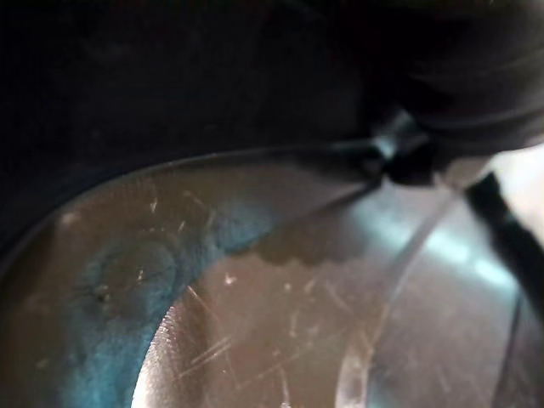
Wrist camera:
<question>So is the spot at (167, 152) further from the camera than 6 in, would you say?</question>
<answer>Nope</answer>
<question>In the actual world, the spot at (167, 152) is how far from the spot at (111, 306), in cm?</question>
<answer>Around 4.2 cm</answer>
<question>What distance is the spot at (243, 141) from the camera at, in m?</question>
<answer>Around 0.085 m</answer>
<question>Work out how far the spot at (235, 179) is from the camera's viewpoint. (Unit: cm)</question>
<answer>Around 8.0 cm</answer>
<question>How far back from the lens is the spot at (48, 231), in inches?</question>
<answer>Around 2.4 in</answer>
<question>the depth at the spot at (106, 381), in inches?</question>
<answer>Around 2.2 in</answer>
